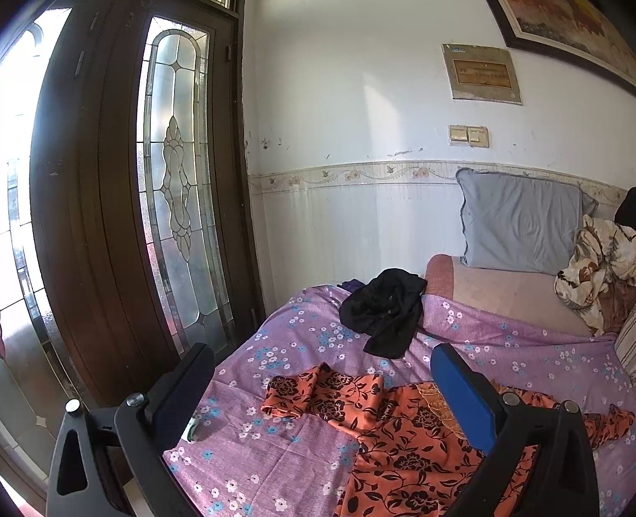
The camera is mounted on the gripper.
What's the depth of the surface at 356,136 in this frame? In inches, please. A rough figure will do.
40 in
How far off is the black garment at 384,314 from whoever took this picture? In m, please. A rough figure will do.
0.78 m
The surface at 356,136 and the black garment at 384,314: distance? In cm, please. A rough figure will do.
75 cm
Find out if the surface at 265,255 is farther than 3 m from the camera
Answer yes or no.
no
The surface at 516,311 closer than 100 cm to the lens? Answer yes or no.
yes
